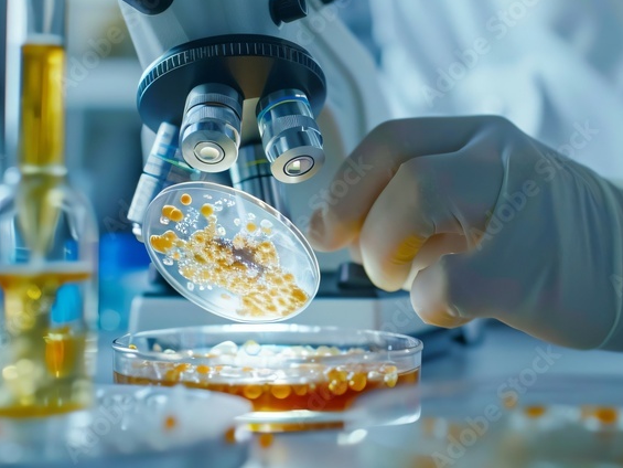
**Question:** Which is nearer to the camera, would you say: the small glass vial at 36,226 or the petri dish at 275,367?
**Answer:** The small glass vial sits closer.

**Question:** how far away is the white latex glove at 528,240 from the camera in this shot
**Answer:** I'd estimate 364 mm.

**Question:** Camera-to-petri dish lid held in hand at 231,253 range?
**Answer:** Close to 318 mm.

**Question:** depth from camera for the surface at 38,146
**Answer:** Somewhere near 240 mm.

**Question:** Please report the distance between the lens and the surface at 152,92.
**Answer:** 316 mm.

